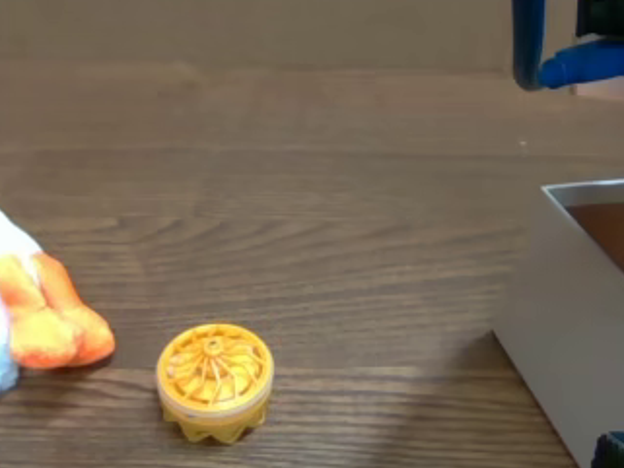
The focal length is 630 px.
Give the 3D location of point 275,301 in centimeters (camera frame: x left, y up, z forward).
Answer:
(2.1, -3.7, 34.6)

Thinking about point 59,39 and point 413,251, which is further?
point 59,39

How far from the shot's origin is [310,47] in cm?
59.4

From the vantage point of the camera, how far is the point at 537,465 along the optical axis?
27.7 cm

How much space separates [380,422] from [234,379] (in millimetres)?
70

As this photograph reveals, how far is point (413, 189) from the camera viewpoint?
0.45 metres

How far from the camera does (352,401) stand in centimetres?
29.7

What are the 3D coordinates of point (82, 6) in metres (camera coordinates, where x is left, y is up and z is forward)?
(0.207, 0.205, 0.557)

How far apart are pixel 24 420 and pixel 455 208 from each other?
0.951ft

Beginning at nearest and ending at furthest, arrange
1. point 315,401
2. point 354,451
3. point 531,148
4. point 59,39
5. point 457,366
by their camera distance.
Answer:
point 354,451, point 315,401, point 457,366, point 531,148, point 59,39

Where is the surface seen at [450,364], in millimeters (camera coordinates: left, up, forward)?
(-69, -65, 319)

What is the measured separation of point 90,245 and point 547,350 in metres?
0.26

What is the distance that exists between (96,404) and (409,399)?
14.5cm

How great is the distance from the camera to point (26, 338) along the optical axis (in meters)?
0.25

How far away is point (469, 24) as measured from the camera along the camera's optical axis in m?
0.59

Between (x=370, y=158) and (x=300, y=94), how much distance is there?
11.8 centimetres

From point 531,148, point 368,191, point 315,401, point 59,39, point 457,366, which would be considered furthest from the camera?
point 59,39

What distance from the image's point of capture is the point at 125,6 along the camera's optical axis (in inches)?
22.04

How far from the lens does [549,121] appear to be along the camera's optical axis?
0.54 m

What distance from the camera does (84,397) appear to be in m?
0.29

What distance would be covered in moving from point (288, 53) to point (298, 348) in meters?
0.36

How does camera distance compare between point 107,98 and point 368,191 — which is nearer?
point 368,191

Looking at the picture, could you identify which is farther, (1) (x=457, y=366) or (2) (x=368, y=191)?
(2) (x=368, y=191)
